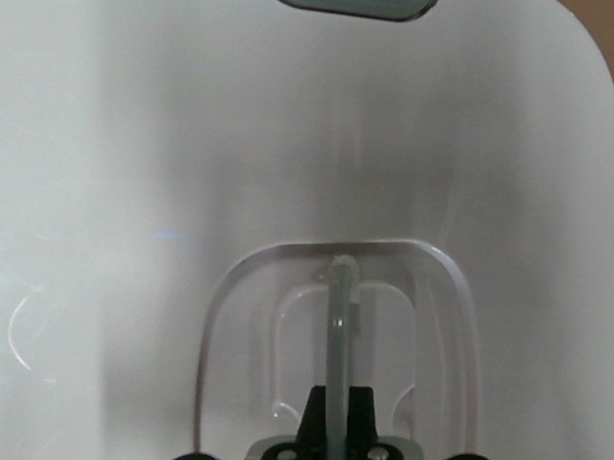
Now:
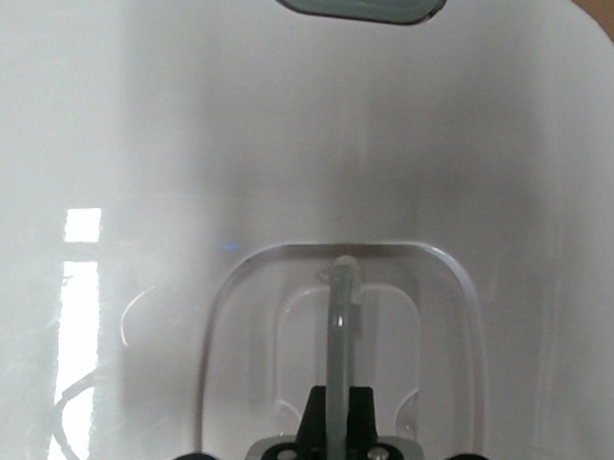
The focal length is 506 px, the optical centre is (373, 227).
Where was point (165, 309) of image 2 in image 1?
[125, 310]
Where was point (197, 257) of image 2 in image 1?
[157, 256]
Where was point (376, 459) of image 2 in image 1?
on the gripper
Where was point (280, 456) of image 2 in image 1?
on the gripper
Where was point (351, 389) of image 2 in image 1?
on the gripper
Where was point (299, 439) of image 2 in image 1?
on the gripper
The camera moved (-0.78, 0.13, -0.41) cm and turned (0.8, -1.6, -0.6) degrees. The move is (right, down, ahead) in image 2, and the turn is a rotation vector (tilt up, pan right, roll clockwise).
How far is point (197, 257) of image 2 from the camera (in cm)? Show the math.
Match in image 1: (157, 256)
Lens distortion: small
Corrected for the turn = (157, 256) rotated by (-0.8, 1.6, 0.6) degrees = (173, 261)
Shift in x = 173 - 197 = -24 px
Pixels from centre = 173 - 373 = -200 px
Depth = (focal length * move right - pixels from centre * move ahead) / shift = (506 * (-0.78) - (-200) * (-0.41)) / (-24) = (-394.68 - 82) / (-24) = -476.68 / (-24) = 19.9 cm
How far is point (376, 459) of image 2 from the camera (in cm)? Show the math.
Match in image 1: it moves with the camera, so can't triangulate
Depth by eye ~ 11.6 cm
